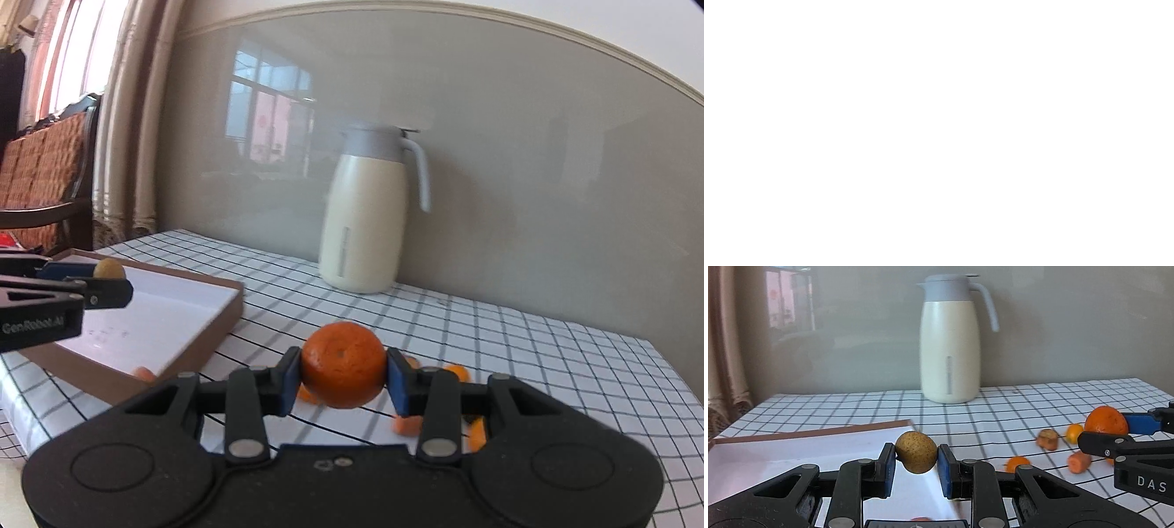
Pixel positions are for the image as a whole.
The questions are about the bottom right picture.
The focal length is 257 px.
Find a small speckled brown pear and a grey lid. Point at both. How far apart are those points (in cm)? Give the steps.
Small speckled brown pear: pixel (916, 452), depth ≈ 14.3 cm
Grey lid: pixel (946, 278), depth ≈ 48.7 cm
Difference in the image plane ≈ 26.8 cm
Depth difference = 48.7 − 14.3 = 34.4 cm
Total distance = √(difference in the image plane² + depth difference²) = √(26.8² + 34.4²) = 43.6 cm
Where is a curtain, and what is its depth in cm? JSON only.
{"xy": [711, 316], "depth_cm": 52.4}
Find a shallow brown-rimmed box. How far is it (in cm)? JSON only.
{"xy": [808, 449], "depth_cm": 35.7}
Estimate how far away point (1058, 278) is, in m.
0.57
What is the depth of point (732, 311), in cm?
56.4
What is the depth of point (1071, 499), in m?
0.07
